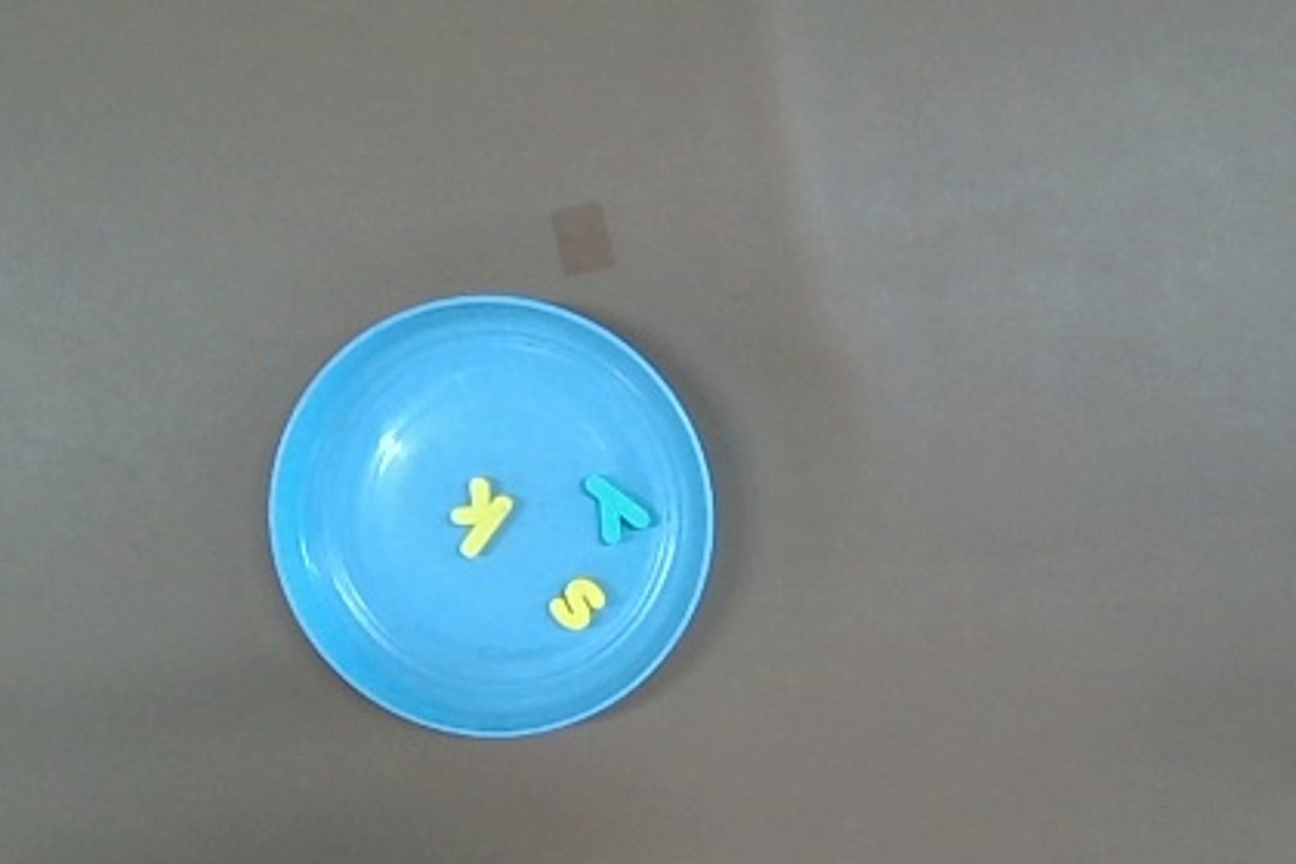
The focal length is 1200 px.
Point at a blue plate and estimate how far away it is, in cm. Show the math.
Location: (378, 621)
Opposite edges: (270, 516), (714, 516)
Apparent span = 714 - 270 = 444 px
True span: about 19.7 cm
Distance from the camera = focal length * true span / apparent span = 1200 * 19.7 / 444 = 53.2 cm
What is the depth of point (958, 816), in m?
0.579
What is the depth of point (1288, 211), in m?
0.547
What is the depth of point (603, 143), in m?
0.537
